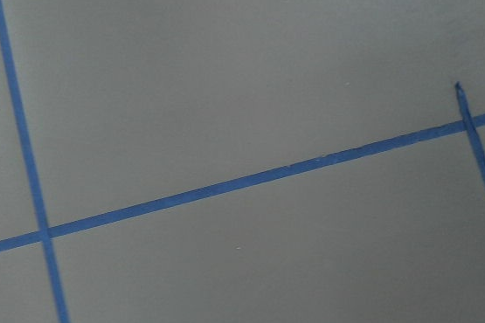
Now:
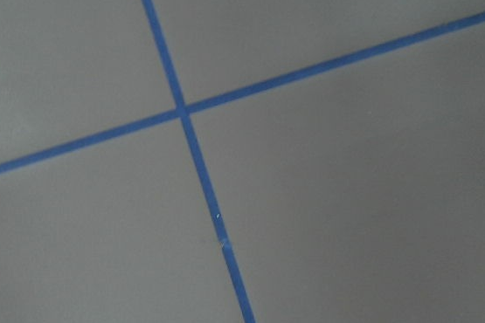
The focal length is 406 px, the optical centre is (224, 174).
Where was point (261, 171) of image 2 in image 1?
[121, 304]
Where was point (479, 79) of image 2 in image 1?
[358, 217]
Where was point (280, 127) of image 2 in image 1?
[145, 257]
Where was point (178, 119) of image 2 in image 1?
[40, 242]
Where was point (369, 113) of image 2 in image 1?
[238, 247]
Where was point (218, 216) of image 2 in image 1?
out of view
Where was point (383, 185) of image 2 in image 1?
out of view
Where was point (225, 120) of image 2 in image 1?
[88, 247]
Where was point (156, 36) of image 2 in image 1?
[26, 153]
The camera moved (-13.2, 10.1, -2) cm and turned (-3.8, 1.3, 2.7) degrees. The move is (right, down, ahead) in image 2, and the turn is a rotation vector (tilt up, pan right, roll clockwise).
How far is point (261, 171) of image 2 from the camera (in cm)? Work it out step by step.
In image 1: (121, 304)
Lens distortion: small
With the camera's turn undone = (121, 304) rotated by (3.8, -1.3, -2.7) degrees = (119, 280)
Disparity in x = 119 - 261 = -142 px
Pixels from centre = 119 - 224 = -105 px
Depth = (focal length * move right - pixels from centre * move ahead) / disparity = (406 * (-13.2) - (-105) * (-2)) / (-142) = (-5359.2 - 210) / (-142) = -5569.2 / (-142) = 39.2 cm
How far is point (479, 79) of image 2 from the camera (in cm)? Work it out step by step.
In image 1: (358, 217)
Lens distortion: small
With the camera's turn undone = (358, 217) rotated by (3.8, -1.3, -2.7) degrees = (349, 184)
Disparity in x = 349 - 479 = -130 px
Pixels from centre = 349 - 224 = 125 px
Depth = (focal length * move right - pixels from centre * move ahead) / disparity = (406 * (-13.2) - 125 * (-2)) / (-130) = (-5359.2 - (-250)) / (-130) = -5109.2 / (-130) = 39.3 cm
